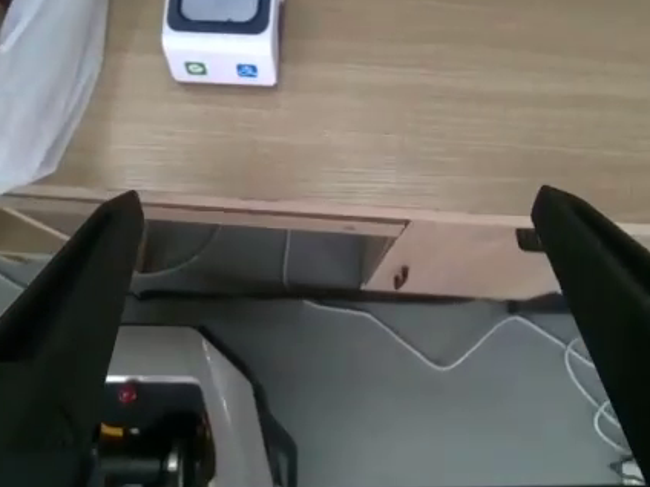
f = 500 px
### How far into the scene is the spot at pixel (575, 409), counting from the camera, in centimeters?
111.8

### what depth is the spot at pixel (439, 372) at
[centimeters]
111.6

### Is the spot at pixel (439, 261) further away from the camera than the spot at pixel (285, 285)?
No.

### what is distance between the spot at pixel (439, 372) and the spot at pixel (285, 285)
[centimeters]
38.5

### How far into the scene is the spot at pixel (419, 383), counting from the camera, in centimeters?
110.8

